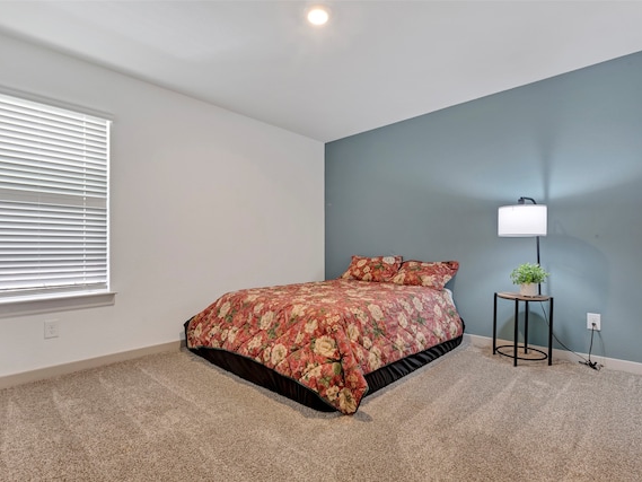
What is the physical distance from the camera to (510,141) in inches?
127

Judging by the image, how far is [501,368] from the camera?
2702mm

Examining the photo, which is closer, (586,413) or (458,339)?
(586,413)

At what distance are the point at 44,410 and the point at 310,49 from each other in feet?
9.23

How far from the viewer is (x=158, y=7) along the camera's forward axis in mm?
2122

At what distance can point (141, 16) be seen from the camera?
7.22ft

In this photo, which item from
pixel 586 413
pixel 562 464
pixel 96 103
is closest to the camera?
pixel 562 464

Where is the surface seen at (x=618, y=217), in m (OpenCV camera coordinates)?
(2.23, -0.18, 2.68)

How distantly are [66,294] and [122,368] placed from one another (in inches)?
27.2

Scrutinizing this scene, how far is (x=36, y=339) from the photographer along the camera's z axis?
2518 mm

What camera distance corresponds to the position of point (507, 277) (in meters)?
3.25

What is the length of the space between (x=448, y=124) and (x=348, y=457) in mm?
3201

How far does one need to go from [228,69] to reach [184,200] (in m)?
1.23

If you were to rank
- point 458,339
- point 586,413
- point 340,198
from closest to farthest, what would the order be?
1. point 586,413
2. point 458,339
3. point 340,198

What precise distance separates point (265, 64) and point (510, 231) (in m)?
2.31

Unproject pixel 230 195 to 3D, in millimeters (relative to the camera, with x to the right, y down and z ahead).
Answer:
(-934, -467, 3729)

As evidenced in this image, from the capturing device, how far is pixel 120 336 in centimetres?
291

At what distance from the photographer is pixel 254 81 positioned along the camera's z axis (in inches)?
121

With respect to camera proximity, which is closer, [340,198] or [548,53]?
[548,53]

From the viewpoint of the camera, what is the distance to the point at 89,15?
7.19 feet

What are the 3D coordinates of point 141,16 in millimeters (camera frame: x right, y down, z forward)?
(-1095, -1371, 2201)

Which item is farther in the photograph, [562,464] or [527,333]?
[527,333]

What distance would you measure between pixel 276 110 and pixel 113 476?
127 inches
